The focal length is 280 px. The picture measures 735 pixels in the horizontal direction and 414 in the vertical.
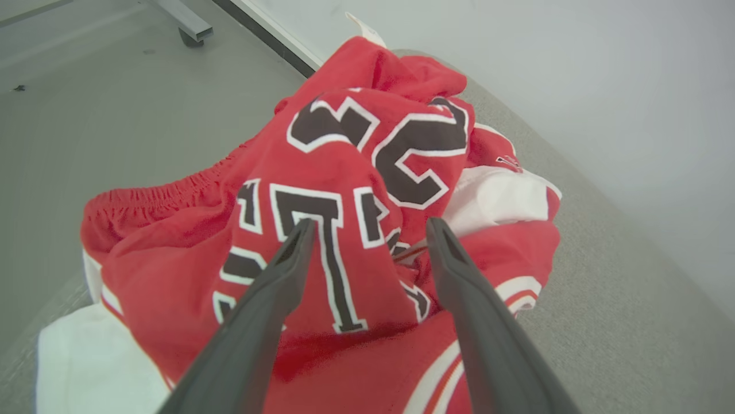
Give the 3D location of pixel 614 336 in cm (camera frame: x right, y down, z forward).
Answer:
(22.1, 10.7, 24.1)

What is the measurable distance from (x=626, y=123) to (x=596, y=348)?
33.2 centimetres

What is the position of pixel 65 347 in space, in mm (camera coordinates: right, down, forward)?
(-167, 71, 142)

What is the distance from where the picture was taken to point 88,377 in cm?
13.9

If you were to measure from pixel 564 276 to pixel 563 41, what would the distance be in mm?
314

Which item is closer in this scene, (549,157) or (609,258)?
(609,258)

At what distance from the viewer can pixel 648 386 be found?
233mm

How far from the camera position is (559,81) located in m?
0.386

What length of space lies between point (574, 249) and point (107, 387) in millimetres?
374

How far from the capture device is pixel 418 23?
428 mm

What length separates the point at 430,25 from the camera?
42.1 centimetres

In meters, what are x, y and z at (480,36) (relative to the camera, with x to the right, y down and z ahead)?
(0.163, -0.265, 0.398)

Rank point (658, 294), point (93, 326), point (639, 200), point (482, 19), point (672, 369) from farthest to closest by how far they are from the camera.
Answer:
1. point (639, 200)
2. point (482, 19)
3. point (658, 294)
4. point (672, 369)
5. point (93, 326)

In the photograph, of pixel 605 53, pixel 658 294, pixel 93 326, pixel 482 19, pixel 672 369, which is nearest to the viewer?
pixel 93 326

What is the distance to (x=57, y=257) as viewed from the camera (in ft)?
1.146

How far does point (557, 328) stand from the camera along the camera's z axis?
0.728 feet

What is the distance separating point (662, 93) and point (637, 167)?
111mm

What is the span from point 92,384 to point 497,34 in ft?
1.773

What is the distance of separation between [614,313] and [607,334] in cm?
2.9

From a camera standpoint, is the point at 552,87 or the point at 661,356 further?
the point at 552,87

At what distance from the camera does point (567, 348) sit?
0.216 m

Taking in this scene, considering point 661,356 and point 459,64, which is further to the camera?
point 459,64

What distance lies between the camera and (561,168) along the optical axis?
0.462m
